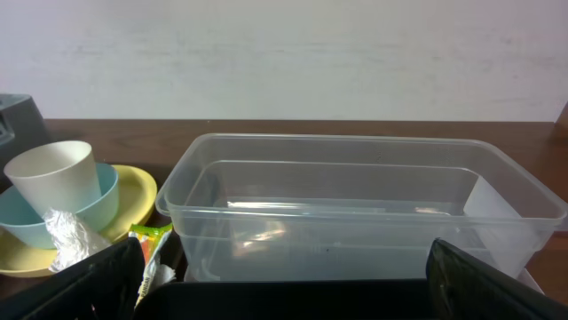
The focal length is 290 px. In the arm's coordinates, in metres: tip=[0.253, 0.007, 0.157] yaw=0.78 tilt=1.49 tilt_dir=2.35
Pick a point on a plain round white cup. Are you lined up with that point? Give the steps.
Plain round white cup: pixel (66, 176)
Spot straight below the gripper: below the image
Gap right in the image ≈ -0.219 m
Gap up in the image ≈ 0.173 m
Image right, in the arm's axes = (cos(yaw), sin(yaw)) = (cos(0.78), sin(0.78)) = (0.711, 0.703)
Image up, in the arm's axes = (-sin(yaw), cos(yaw)) = (-0.703, 0.711)
Move = gap right × image right + gap up × image up = -0.219 × (0.711, 0.703) + 0.173 × (-0.703, 0.711) = (-0.277, -0.031) m
Target = tip + move = (0.253, 0.007) + (-0.277, -0.031) = (-0.024, -0.024) m
Distance to move = √((-0.277)² + (-0.031)²) = 0.279 m
Lined up (within 0.02 m)? 0.279 ≥ 0.02, so no
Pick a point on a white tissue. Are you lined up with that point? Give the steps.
White tissue: pixel (77, 241)
Spot straight below the gripper: below the image
Gap right in the image ≈ -0.182 m
Gap up in the image ≈ 0.114 m
Image right, in the arm's axes = (cos(yaw), sin(yaw)) = (cos(0.78), sin(0.78)) = (0.711, 0.703)
Image up, in the arm's axes = (-sin(yaw), cos(yaw)) = (-0.703, 0.711)
Move = gap right × image right + gap up × image up = -0.182 × (0.711, 0.703) + 0.114 × (-0.703, 0.711) = (-0.210, -0.047) m
Target = tip + move = (0.253, 0.007) + (-0.210, -0.047) = (0.043, -0.040) m
Distance to move = √((-0.210)² + (-0.047)²) = 0.215 m
Lined up (within 0.02 m)? 0.215 ≥ 0.02, so no
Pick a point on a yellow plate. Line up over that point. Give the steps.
Yellow plate: pixel (27, 260)
Spot straight below the gripper: below the image
Gap right in the image ≈ -0.267 m
Gap up in the image ≈ 0.136 m
Image right, in the arm's axes = (cos(yaw), sin(yaw)) = (cos(0.78), sin(0.78)) = (0.711, 0.703)
Image up, in the arm's axes = (-sin(yaw), cos(yaw)) = (-0.703, 0.711)
Move = gap right × image right + gap up × image up = -0.267 × (0.711, 0.703) + 0.136 × (-0.703, 0.711) = (-0.285, -0.091) m
Target = tip + move = (0.253, 0.007) + (-0.285, -0.091) = (-0.032, -0.084) m
Distance to move = √((-0.285)² + (-0.091)²) = 0.299 m
Lined up to begin with (within 0.02 m)? 0.299 ≥ 0.02, so no
